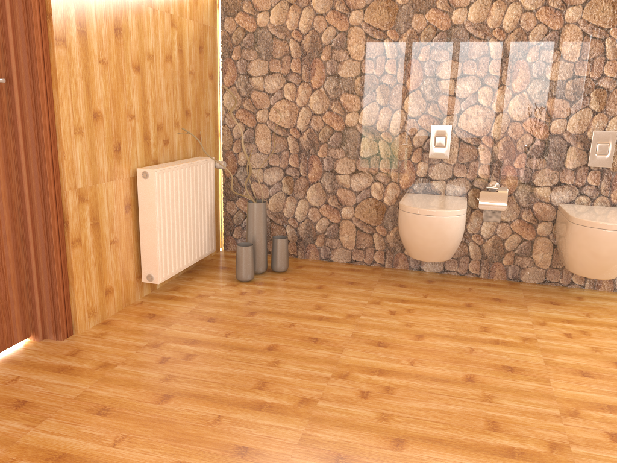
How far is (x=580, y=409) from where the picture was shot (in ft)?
6.29

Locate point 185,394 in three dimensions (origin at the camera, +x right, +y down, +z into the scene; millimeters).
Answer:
(-449, 594, 1947)

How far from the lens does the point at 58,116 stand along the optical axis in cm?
218

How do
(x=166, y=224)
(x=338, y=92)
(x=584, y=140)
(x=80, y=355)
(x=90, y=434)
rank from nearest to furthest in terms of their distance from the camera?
1. (x=90, y=434)
2. (x=80, y=355)
3. (x=166, y=224)
4. (x=584, y=140)
5. (x=338, y=92)

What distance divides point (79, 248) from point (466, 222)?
7.19ft

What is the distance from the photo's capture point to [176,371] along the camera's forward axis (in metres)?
2.11

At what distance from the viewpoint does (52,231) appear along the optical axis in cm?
223

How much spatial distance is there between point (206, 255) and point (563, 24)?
7.95 feet

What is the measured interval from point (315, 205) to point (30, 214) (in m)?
1.78

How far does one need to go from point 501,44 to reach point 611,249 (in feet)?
4.17

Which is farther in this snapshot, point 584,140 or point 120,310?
point 584,140

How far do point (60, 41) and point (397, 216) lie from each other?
211 cm

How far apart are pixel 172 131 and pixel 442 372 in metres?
1.94

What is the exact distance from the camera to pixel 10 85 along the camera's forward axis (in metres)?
2.08

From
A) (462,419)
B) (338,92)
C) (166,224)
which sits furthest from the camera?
(338,92)

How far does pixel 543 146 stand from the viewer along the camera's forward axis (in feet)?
10.1

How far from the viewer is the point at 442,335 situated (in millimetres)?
2506

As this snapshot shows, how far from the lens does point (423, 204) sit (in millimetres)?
2973

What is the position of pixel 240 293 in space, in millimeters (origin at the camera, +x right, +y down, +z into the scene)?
(-378, 344, 2979)

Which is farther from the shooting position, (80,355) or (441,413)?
(80,355)

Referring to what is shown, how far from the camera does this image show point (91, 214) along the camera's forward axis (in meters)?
2.42

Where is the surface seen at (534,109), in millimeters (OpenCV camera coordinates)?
(1286, -694, 3038)

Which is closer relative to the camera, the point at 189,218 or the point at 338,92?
the point at 189,218
